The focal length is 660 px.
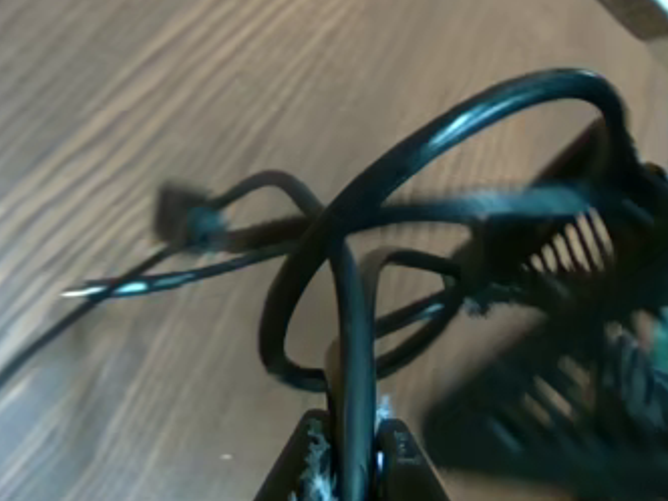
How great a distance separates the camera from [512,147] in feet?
1.613

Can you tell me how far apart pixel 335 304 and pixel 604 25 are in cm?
49.5

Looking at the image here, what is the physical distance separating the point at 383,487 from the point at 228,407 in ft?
0.781

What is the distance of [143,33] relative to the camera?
0.336 metres

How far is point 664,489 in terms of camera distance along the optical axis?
0.361 ft

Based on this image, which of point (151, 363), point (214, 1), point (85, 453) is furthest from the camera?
point (214, 1)

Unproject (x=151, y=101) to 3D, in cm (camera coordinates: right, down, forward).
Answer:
(-9.0, -7.4, 32.7)

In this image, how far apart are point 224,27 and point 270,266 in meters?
0.141

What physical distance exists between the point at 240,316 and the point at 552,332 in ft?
0.732

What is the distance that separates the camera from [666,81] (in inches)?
27.76

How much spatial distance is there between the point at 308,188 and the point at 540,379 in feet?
0.862

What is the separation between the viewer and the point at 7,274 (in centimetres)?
26.6

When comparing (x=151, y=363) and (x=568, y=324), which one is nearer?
(x=568, y=324)

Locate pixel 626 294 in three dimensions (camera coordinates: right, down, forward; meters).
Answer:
(0.048, 0.007, 0.105)

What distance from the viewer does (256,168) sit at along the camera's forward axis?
35.1 cm

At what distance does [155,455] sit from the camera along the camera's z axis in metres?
0.277

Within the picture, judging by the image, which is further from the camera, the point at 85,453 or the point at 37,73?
the point at 37,73

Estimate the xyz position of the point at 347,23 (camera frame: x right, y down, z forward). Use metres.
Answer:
(0.009, -0.151, 0.427)

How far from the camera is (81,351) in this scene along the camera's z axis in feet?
0.896

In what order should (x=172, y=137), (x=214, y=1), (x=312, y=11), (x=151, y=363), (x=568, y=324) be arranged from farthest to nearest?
1. (x=312, y=11)
2. (x=214, y=1)
3. (x=172, y=137)
4. (x=151, y=363)
5. (x=568, y=324)

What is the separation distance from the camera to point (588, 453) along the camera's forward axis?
0.114 metres

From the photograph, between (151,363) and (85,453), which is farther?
(151,363)

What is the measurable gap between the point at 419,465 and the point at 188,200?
10.29 inches
